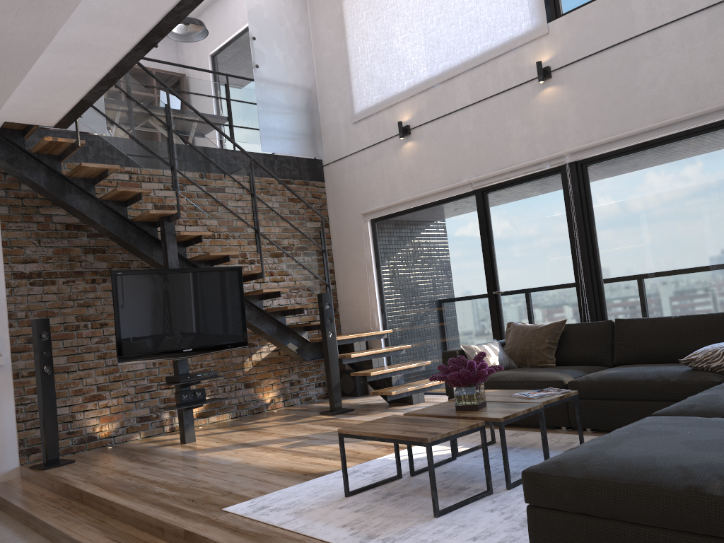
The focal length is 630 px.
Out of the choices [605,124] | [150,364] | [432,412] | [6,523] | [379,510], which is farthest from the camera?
[150,364]

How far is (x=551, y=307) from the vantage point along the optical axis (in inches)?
225

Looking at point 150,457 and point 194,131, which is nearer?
point 150,457

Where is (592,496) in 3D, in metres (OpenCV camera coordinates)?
(0.71, 0.67, 1.94)

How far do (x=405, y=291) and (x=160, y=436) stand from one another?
296cm

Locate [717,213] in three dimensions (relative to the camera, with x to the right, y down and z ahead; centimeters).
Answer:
(264, -50, 465)

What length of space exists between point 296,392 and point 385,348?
1.23 meters

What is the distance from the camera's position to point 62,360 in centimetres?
560

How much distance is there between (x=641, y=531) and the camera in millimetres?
1841

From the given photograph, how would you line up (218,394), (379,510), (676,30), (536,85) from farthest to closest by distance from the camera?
(218,394), (536,85), (676,30), (379,510)

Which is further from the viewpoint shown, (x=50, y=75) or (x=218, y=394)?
(x=218, y=394)

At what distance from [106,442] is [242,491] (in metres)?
2.74

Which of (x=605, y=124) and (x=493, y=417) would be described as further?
(x=605, y=124)

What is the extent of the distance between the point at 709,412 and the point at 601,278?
278cm

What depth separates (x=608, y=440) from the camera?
2287mm

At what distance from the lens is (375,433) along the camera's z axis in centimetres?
305

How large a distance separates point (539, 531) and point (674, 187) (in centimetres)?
368

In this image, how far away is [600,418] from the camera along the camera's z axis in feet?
13.2

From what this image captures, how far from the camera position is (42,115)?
4639 mm

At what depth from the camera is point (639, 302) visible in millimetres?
5116

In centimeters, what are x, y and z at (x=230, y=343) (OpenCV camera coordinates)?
(-119, 57, 568)

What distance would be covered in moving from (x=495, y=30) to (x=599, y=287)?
2.59 metres

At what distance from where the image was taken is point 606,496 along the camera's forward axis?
75.1 inches
